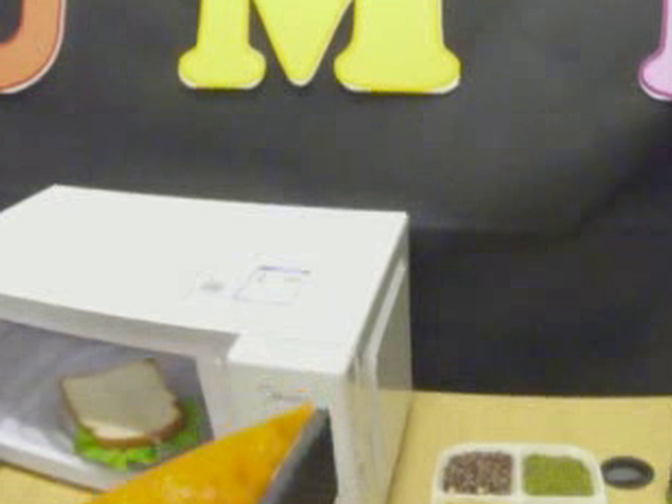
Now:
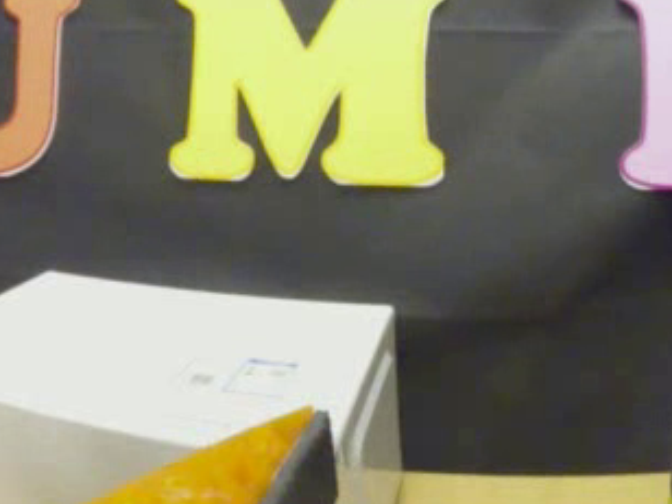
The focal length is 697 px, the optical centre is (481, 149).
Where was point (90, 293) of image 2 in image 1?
[97, 205]
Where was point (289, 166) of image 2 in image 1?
[301, 73]
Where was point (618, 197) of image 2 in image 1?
[637, 107]
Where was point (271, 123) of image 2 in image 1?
[283, 29]
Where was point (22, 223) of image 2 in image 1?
[28, 139]
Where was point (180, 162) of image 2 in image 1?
[189, 71]
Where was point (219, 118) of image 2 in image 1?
[230, 26]
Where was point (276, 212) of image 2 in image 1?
[287, 122]
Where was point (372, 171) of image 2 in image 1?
[385, 77]
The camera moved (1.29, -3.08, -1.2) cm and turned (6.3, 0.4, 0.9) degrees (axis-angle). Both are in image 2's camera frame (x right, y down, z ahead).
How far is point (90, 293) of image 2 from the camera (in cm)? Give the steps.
In image 1: (97, 205)
Lens distortion: too large to triangulate
Depth ~ 64.4 cm
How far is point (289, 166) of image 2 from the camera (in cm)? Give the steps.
In image 1: (301, 73)
Lens distortion: too large to triangulate
Depth ~ 83.9 cm
